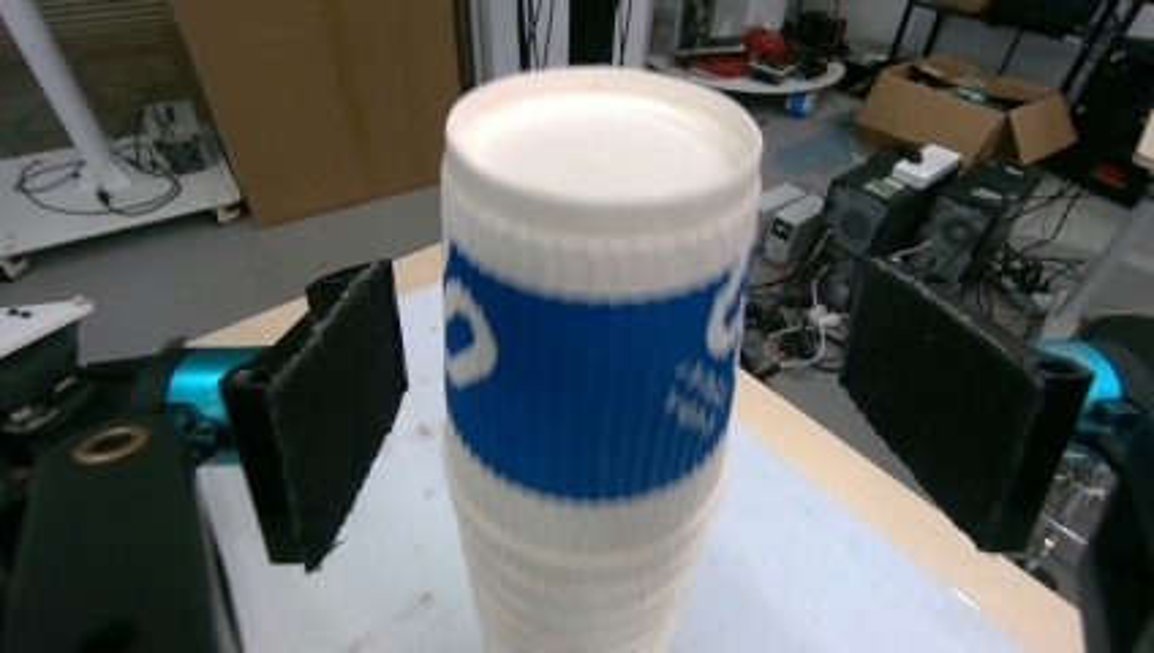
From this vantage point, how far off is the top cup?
9.6 cm.
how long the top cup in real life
9.3 cm.
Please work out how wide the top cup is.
5.3 cm.
